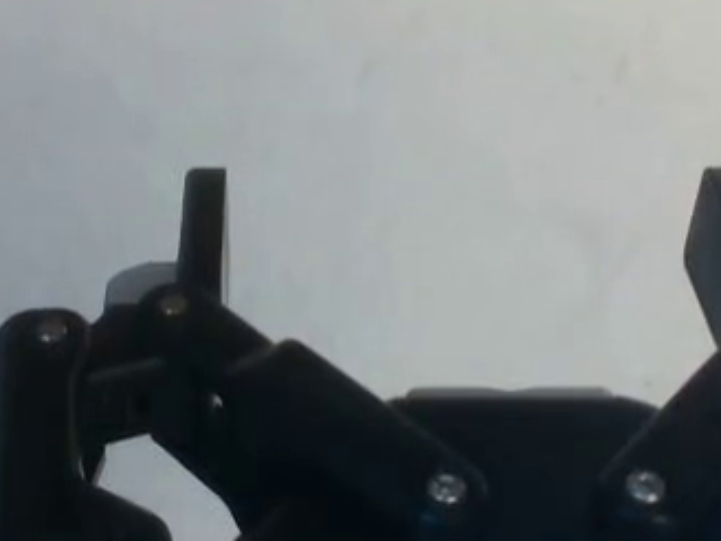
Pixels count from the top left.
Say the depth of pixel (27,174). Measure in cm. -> Pixel (27,174) sits about 56.6 cm away.
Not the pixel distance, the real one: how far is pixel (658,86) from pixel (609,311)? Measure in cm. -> It's about 10.6 cm.
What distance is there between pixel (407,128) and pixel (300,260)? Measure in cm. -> My estimate is 7.7 cm.
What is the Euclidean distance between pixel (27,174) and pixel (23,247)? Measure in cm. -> Estimated: 3.6 cm.
